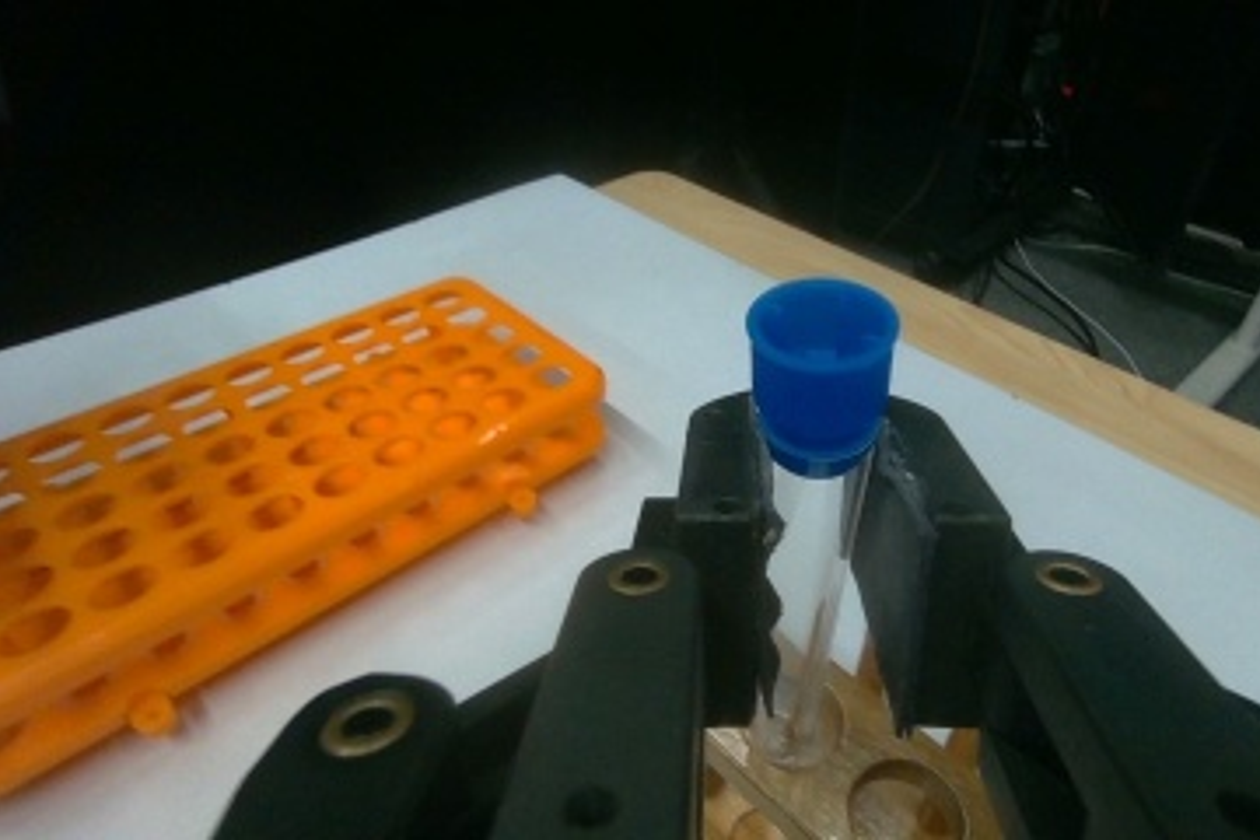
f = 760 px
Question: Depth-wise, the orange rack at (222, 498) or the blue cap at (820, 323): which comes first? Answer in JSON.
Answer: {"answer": "blue cap"}

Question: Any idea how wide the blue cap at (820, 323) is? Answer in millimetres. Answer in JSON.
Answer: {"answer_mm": 12}

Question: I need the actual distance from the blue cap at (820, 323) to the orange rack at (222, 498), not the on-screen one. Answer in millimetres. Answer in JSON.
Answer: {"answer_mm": 265}

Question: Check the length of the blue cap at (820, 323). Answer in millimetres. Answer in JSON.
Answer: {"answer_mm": 19}

